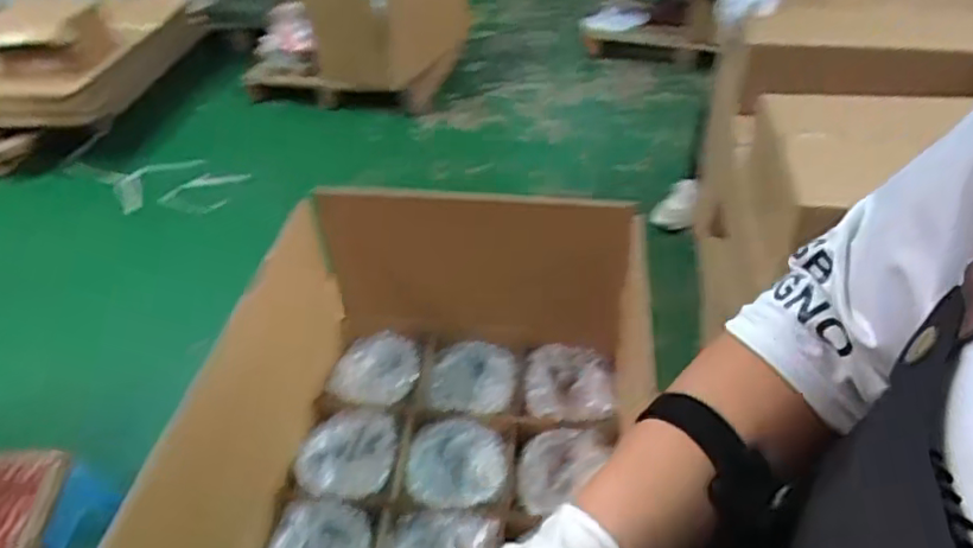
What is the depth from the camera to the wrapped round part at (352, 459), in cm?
73.0
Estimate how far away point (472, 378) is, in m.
0.781
